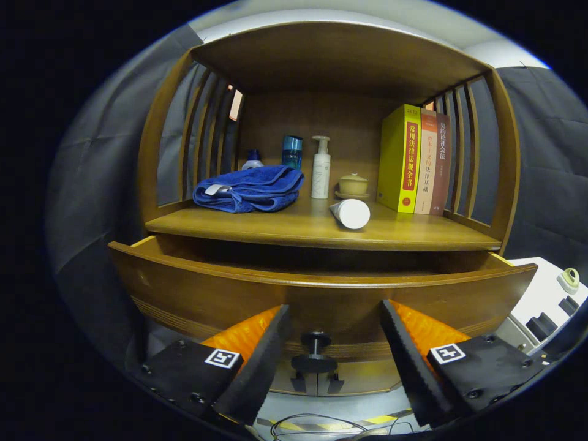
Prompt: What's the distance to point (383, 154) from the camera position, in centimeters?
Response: Roughly 47.0 cm

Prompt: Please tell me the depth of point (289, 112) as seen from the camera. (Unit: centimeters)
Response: Roughly 50.3 cm

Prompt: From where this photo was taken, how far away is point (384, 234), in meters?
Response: Roughly 0.226 m

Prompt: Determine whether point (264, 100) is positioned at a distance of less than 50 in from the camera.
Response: Yes

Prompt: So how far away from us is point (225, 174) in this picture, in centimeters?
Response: Roughly 38.1 cm

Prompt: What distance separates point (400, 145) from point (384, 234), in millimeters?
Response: Roughly 262 mm

